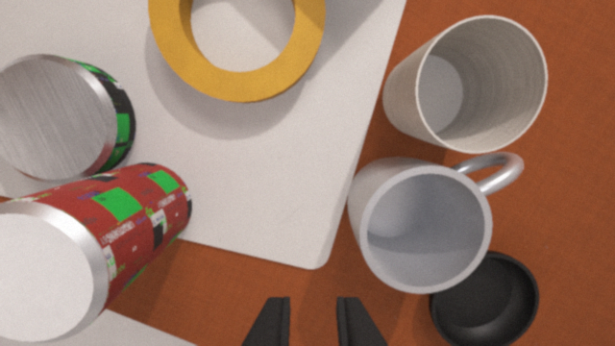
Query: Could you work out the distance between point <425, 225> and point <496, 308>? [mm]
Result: 110 millimeters.
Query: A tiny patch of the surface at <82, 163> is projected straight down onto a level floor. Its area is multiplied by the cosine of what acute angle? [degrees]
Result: 0 degrees.
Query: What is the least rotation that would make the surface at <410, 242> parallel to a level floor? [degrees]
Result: 84 degrees.
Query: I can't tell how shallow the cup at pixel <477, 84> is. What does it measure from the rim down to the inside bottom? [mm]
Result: 77 millimeters.
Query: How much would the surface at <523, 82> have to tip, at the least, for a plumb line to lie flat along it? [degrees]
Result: 2 degrees.
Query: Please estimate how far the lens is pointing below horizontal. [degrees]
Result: 80 degrees.
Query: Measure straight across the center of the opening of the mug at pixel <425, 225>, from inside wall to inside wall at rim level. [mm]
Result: 69 millimeters.
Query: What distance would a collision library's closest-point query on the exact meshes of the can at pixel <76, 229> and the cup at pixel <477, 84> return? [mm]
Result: 160 millimeters.
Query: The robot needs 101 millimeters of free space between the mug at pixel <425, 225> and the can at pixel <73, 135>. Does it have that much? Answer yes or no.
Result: Yes.
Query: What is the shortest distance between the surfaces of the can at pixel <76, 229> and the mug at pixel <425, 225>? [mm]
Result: 118 millimeters.
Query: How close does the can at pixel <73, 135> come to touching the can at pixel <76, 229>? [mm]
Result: 4 millimeters.
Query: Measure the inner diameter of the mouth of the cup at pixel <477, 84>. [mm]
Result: 67 millimeters.
